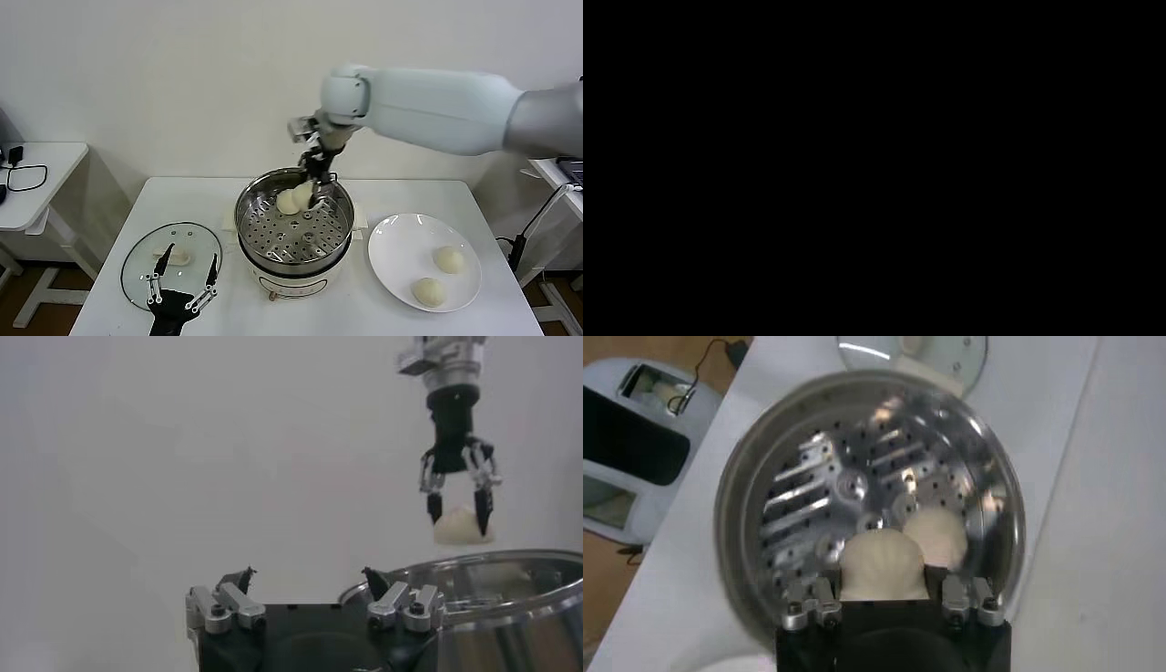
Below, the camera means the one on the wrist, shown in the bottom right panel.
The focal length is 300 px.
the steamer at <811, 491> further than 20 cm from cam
Yes.
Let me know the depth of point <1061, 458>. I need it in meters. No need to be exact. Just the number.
0.57
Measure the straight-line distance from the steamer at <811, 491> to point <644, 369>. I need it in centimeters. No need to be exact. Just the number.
102
